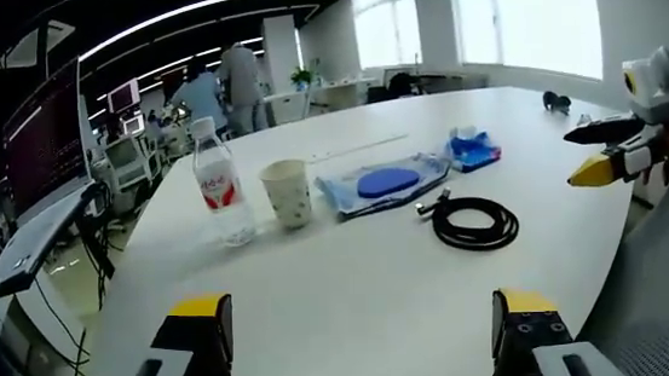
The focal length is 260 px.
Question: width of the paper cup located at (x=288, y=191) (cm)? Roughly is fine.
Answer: 6

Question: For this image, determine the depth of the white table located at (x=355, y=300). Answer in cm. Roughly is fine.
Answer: 23

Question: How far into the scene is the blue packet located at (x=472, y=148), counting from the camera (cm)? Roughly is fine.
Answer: 48

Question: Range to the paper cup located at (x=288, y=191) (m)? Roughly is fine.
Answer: 0.32

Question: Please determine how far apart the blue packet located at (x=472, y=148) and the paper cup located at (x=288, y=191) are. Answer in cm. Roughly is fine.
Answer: 38

